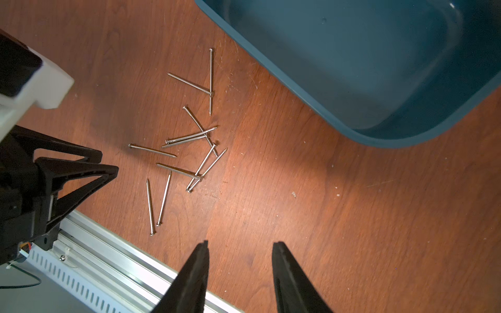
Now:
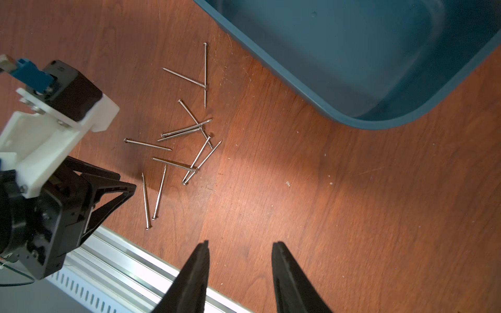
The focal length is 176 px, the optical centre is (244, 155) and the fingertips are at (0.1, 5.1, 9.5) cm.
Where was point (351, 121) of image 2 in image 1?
[358, 137]
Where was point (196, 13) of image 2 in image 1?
[201, 18]
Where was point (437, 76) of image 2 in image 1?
[454, 91]
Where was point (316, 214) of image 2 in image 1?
[322, 225]
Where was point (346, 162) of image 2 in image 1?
[354, 174]
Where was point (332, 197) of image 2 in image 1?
[338, 209]
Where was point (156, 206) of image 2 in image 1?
[160, 212]
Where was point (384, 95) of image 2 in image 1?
[397, 107]
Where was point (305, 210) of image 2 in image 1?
[310, 221]
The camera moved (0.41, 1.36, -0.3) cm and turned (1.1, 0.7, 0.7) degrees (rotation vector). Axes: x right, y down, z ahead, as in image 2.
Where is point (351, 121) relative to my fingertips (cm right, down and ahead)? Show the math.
Same point in image 1: (358, 137)
Lens distortion: small
Without the rotation = (358, 137) rotated by (-1.1, -0.7, -0.7) degrees = (355, 139)
Parallax in y = 139 - 121 = 18 px
Pixels from centre = 139 - 155 = -16 px
Depth = (focal length * move down - pixels from centre * move ahead) / parallax = (176 * 1.36 - (-16) * (-0.3)) / 18 = (239.36 - 4.8) / 18 = 234.56 / 18 = 13.0 cm
Right of the camera ≈ 7.9 cm
Down from the camera ≈ -2.3 cm
Offset = (right, down, depth) - fingertips = (7.9, -2.3, 13.0) - (0.1, 5.1, 9.5) = (7.8, -7.4, 3.5) cm
If I closed now, would that point be between the fingertips? no
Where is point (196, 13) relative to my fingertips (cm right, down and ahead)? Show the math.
Same point in image 1: (201, 18)
Lens distortion: small, but non-square pixels can throw off triangulation
Estimated depth ≈ 22.0 cm
Right of the camera ≈ -6.0 cm
Down from the camera ≈ -16.5 cm
Offset = (right, down, depth) - fingertips = (-6.0, -16.5, 22.0) - (0.1, 5.1, 9.5) = (-6.1, -21.6, 12.5) cm
If I closed now, would that point be between the fingertips? no
